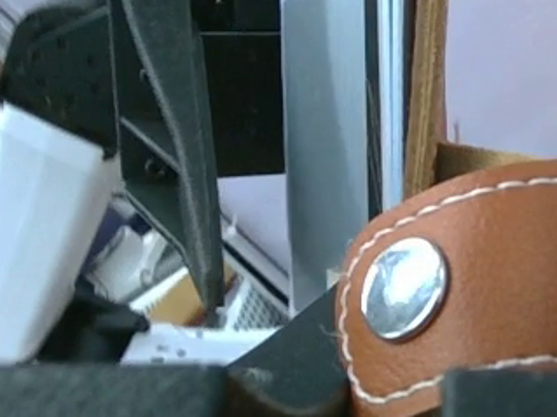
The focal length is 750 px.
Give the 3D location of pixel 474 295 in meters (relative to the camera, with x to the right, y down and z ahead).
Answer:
(0.020, 0.009, 0.075)

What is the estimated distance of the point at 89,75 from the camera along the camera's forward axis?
327 mm

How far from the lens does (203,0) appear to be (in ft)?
0.723

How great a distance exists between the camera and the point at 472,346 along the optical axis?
2.89 inches

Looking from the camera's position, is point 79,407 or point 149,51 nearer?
point 79,407

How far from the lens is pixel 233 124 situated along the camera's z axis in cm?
24.2

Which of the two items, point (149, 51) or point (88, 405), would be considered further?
point (149, 51)

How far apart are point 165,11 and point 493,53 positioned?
51.0cm

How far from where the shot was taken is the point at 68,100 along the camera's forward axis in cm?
33.9

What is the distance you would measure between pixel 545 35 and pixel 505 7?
0.045 metres

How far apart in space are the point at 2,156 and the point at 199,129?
20.0 cm

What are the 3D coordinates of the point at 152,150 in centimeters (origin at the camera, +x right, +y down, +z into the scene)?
(-3.5, -1.7, 23.5)

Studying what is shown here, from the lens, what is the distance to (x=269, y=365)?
8.3cm

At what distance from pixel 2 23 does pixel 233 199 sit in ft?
0.841

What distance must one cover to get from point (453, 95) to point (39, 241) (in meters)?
0.412

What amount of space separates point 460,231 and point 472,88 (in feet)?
2.081

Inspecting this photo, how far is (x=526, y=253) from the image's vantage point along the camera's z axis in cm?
7.4

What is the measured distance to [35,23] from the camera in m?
0.327

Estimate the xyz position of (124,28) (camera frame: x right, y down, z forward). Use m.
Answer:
(-0.043, -0.053, 0.231)

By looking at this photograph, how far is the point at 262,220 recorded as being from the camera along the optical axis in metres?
0.793
